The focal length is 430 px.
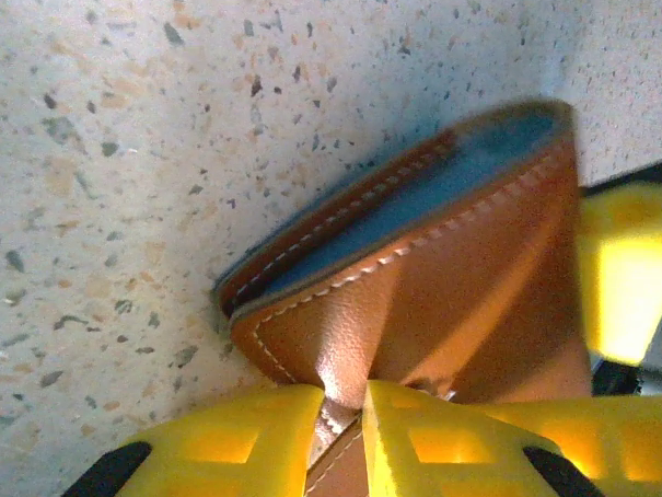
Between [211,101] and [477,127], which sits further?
[477,127]

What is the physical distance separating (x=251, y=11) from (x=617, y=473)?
9.8 cm

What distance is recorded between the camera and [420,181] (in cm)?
8.8

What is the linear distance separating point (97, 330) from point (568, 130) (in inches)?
3.47

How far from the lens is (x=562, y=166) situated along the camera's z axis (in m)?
0.080

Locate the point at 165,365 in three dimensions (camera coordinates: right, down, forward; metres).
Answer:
(-0.029, 0.020, 0.074)

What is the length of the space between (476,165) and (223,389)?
67 millimetres

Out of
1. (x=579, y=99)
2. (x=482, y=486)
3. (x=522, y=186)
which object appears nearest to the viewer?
(x=482, y=486)

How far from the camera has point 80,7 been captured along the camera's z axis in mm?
53

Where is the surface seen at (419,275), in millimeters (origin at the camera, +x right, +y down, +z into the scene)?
(16, 5, 78)

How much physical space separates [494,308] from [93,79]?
83 millimetres

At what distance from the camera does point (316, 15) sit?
0.076 meters

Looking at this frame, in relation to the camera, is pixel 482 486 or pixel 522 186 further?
pixel 522 186

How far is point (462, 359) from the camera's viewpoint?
95 millimetres

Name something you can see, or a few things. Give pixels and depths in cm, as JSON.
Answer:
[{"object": "card holder", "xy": [449, 278], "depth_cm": 8.1}]

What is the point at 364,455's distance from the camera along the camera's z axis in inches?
3.70

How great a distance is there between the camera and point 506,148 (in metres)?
0.088

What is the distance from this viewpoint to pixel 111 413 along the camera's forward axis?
0.227 feet
